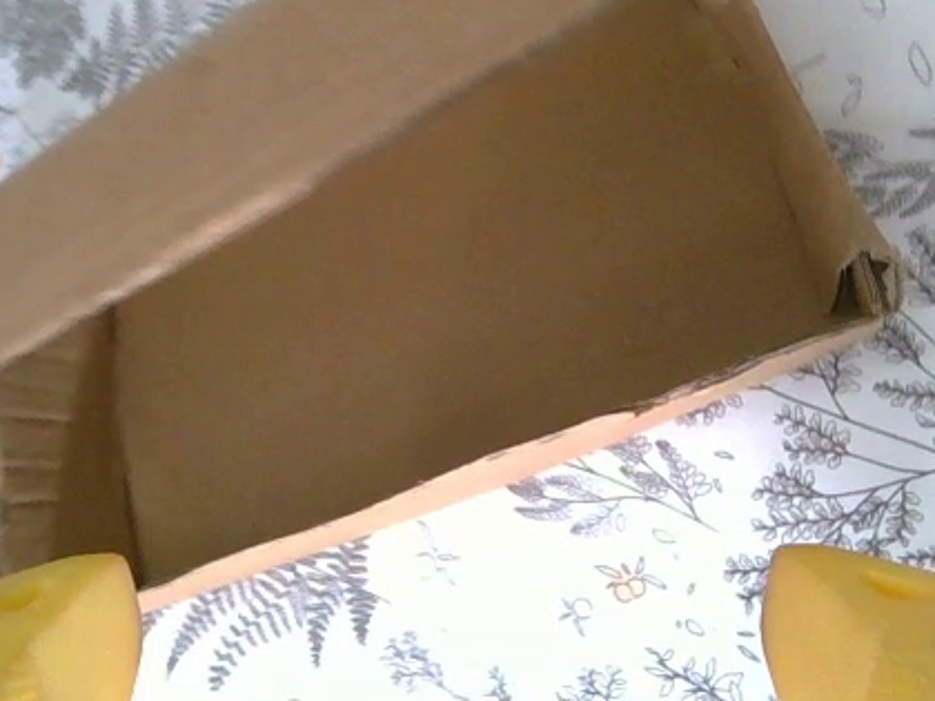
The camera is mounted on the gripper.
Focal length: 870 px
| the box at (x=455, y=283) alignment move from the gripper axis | Right by 0.2 inches; down by 2.1 inches |
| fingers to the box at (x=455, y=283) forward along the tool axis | 7.2 inches |
